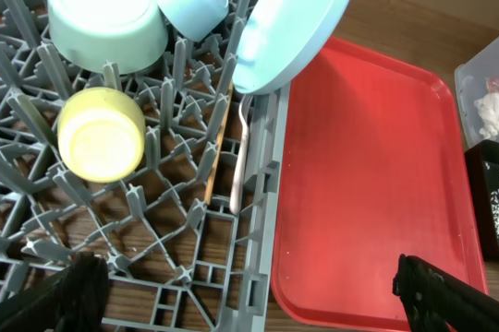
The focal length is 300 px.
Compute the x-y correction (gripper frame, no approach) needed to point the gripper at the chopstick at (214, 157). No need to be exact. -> 3 centimeters to the left; 4 centimeters down
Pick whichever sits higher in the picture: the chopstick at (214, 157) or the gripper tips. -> the chopstick at (214, 157)
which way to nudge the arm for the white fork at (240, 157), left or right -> left
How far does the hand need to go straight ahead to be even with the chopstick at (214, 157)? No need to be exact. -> 17 centimeters
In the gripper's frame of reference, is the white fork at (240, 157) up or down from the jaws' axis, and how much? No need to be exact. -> 7 centimeters down
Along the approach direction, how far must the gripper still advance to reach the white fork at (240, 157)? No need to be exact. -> 24 centimeters
